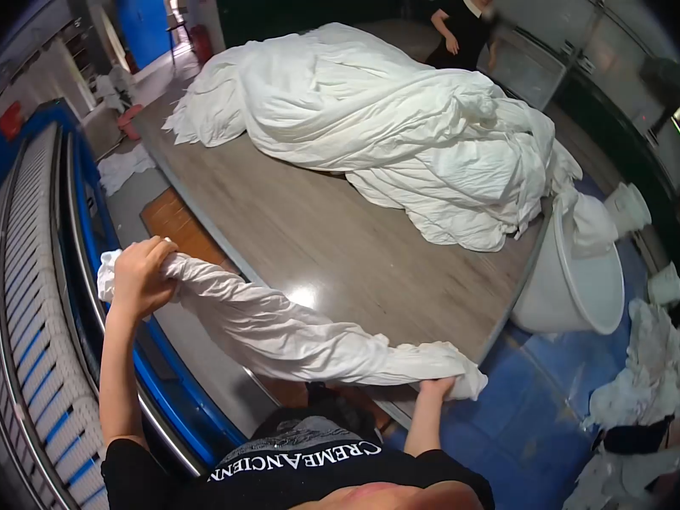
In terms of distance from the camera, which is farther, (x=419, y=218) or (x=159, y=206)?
(x=159, y=206)

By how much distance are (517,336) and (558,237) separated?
0.80 meters

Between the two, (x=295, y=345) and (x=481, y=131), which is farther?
(x=481, y=131)

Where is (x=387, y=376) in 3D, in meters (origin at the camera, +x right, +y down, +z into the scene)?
(0.115, 0.295, 0.583)

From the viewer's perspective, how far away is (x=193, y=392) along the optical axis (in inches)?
40.28

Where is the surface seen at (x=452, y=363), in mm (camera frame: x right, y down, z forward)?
(290, 279, 590)

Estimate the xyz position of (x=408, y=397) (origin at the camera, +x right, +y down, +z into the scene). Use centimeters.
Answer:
(22.6, 46.9, 75.4)

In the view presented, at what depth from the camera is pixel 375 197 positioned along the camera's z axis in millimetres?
1013

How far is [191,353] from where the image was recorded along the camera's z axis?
1203 millimetres

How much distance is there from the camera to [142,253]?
274mm

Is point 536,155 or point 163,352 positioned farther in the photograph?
point 163,352

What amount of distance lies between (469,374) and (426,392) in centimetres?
23.4

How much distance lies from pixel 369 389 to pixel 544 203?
1372 millimetres

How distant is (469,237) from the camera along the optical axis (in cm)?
96.4

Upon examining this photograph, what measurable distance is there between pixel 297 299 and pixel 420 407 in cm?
52.1

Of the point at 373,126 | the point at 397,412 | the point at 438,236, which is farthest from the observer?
the point at 438,236

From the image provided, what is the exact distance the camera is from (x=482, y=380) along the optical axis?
698 mm

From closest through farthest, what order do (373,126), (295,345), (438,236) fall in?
(295,345) → (373,126) → (438,236)

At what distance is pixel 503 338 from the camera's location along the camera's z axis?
4.448 feet

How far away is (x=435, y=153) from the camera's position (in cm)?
85.4

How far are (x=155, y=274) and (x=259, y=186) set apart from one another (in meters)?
0.79

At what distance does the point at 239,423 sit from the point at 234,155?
132.5cm

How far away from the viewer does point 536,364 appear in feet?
4.38
